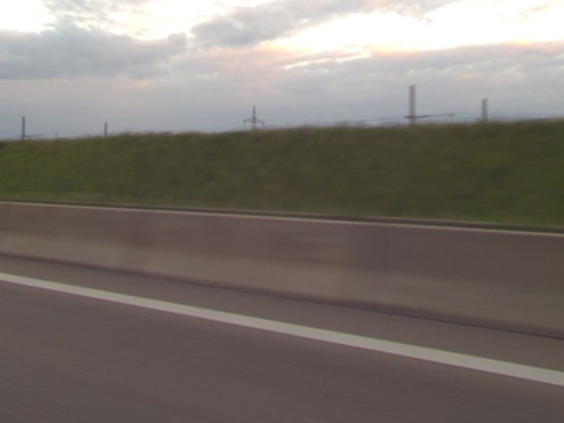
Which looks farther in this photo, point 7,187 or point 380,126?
point 7,187

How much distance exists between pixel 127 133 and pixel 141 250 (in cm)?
4359

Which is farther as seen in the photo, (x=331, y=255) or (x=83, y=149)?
(x=83, y=149)

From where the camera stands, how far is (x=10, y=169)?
182 ft

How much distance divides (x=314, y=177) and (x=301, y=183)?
673mm

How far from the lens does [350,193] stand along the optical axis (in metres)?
34.2

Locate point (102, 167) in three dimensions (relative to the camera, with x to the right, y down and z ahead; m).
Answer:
(-11.55, -2.77, 48.17)

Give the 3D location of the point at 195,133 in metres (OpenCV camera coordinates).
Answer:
(-5.51, -4.86, 47.50)

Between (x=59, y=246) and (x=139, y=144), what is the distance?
3965cm

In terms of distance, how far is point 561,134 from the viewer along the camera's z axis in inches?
1251

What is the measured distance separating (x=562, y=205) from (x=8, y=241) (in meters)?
21.4

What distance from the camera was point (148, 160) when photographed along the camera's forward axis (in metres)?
46.1

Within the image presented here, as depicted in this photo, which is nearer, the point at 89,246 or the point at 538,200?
the point at 89,246

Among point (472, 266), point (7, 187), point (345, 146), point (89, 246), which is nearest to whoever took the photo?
point (472, 266)

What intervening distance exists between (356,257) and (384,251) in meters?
0.32

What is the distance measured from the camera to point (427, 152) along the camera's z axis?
113 ft

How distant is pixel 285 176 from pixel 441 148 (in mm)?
7934

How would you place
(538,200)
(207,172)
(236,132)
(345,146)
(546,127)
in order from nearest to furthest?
(538,200) → (546,127) → (345,146) → (207,172) → (236,132)

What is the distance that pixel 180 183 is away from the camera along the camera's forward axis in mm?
41617

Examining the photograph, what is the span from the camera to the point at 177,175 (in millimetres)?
42838

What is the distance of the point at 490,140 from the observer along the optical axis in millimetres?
33497

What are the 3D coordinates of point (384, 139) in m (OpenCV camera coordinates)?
(5.05, -3.47, 37.36)

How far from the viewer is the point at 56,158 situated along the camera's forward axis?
175 ft
